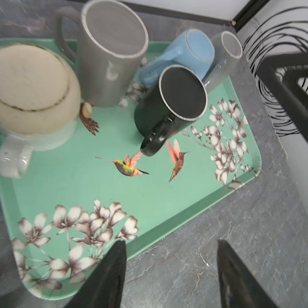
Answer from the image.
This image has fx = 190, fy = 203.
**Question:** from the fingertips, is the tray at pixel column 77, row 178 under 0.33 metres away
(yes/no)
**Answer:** Yes.

